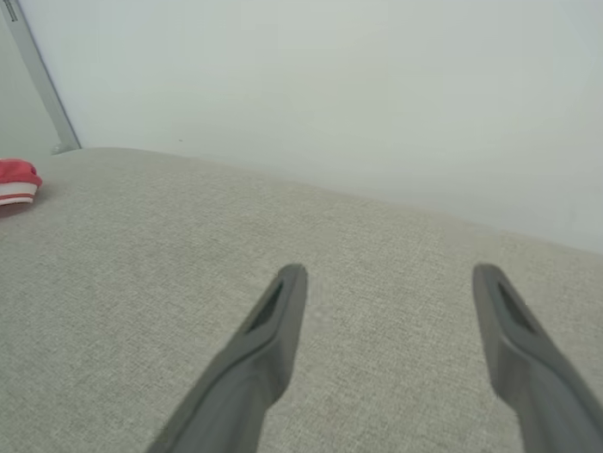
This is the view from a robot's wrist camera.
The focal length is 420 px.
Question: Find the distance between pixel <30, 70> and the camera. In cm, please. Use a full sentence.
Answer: Relative to the camera, pixel <30, 70> sits at a depth of 90.6 centimeters.

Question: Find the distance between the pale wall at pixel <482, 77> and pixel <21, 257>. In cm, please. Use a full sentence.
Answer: In the real scene, the pale wall at pixel <482, 77> and pixel <21, 257> are separated by 44.8 centimeters, point to point.

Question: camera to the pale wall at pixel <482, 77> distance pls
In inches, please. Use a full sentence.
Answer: Relative to the camera, the pale wall at pixel <482, 77> sits at a depth of 16.7 inches.

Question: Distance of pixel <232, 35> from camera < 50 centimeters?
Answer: no

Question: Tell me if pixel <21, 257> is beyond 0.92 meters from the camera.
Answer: no

